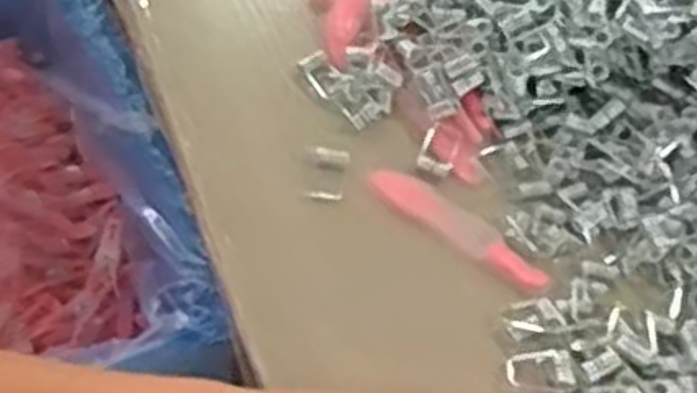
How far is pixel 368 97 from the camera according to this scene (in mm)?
470

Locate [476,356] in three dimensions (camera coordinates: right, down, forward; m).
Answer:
(0.048, 0.061, 0.431)

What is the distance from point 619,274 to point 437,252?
2.78 inches

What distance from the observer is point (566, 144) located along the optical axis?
18.33 inches

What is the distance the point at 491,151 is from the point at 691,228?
81 millimetres

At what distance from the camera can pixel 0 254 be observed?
3.109 feet

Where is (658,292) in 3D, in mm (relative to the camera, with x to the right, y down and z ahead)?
(119, 36, 449)

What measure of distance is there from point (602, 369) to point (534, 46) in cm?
13.4

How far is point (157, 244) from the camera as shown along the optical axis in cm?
83.3

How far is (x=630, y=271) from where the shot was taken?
452mm

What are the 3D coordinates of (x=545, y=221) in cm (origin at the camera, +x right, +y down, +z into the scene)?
(7.8, 0.9, 45.4)

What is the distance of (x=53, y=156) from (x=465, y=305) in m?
0.704

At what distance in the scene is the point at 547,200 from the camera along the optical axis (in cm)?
45.9

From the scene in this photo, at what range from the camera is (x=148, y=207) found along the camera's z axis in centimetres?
86.1

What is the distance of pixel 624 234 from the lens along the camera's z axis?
1.496 feet

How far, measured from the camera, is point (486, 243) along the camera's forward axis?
444 millimetres

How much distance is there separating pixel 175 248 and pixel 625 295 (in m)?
0.453
